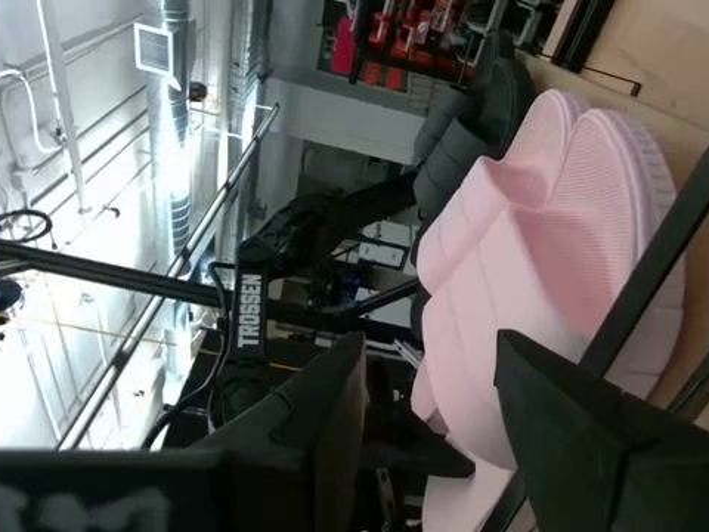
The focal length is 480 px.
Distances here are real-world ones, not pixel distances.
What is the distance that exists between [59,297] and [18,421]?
919 millimetres

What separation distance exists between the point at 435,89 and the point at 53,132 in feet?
8.559

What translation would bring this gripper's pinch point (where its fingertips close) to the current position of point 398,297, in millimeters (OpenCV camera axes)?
(67, 41, 796)

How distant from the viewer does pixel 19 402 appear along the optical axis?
11.619 feet

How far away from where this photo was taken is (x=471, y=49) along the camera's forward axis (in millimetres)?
2164

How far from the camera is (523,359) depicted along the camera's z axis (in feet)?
0.280

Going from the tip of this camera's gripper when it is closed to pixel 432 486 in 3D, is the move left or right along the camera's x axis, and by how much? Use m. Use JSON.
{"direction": "right", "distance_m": 0.035}

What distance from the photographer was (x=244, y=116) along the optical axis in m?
5.133

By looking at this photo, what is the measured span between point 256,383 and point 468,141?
27.7cm

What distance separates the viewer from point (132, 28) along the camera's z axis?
4022 millimetres

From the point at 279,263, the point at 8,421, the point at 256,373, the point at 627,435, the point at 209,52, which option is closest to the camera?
the point at 627,435

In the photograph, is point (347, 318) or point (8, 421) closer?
point (347, 318)

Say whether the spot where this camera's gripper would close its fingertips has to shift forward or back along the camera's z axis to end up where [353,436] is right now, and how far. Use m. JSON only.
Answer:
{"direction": "back", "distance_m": 0.021}

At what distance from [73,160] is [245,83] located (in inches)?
81.38

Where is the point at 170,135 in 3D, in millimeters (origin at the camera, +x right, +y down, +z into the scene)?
(-1679, -1200, 4502)

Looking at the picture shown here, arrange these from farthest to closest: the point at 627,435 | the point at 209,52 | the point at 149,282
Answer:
the point at 209,52
the point at 149,282
the point at 627,435

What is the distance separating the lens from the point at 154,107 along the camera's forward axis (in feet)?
14.472

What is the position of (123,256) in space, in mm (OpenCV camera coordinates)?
(-2054, -85, 4389)

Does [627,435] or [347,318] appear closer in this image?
[627,435]

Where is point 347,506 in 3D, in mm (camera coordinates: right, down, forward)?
(-1, 43, 85)

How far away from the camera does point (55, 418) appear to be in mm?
3850

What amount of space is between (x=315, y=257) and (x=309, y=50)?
497.5 centimetres

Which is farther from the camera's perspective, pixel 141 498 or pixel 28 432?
pixel 28 432

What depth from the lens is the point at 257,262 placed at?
1.785 ft

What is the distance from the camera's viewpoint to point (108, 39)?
3.750 m

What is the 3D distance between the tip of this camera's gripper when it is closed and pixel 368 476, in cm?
24.9

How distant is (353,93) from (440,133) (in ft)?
16.354
